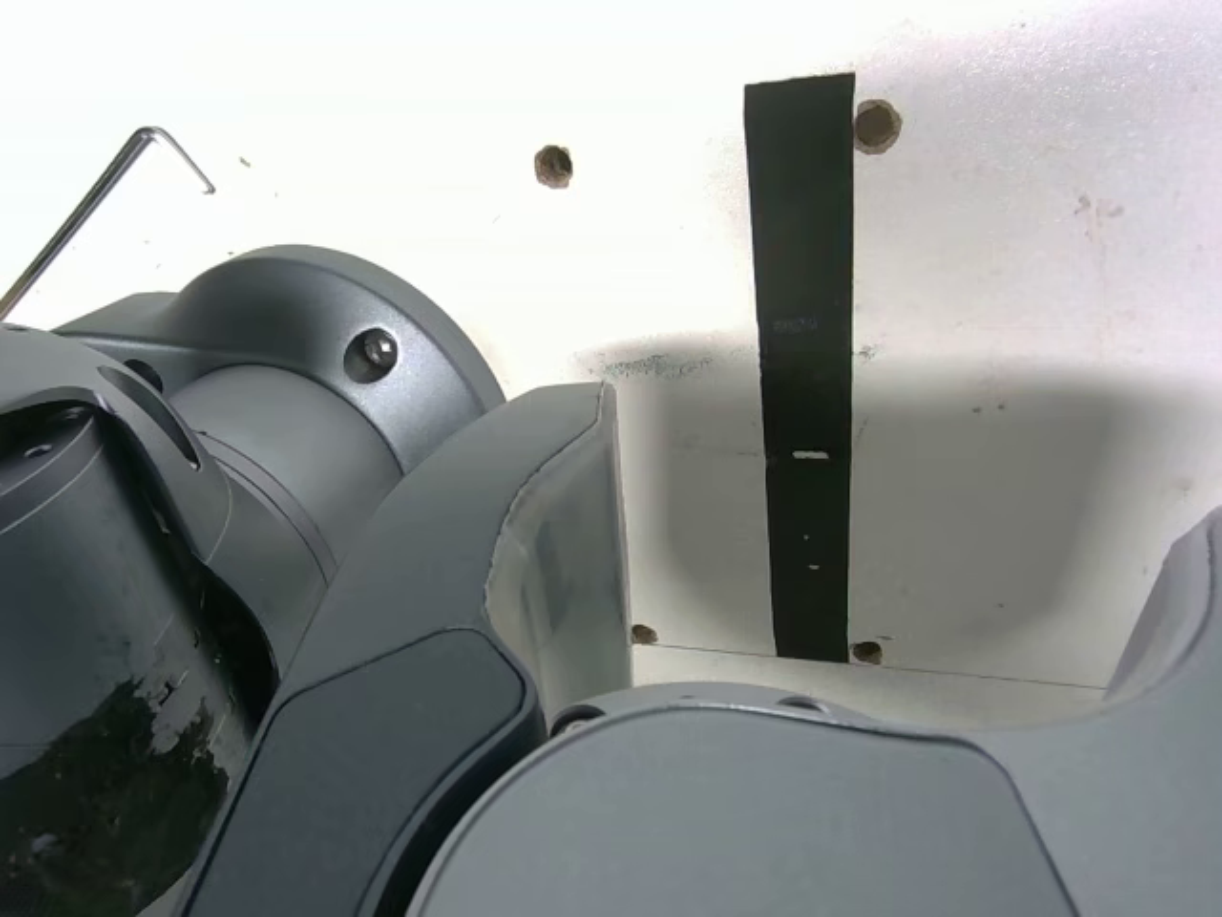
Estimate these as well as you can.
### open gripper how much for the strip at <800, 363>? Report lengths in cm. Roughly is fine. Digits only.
2

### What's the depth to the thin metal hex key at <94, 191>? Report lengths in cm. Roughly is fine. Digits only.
19

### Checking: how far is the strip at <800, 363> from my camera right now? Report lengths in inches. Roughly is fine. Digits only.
7

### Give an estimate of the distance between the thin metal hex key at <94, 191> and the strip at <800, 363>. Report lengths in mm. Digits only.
184

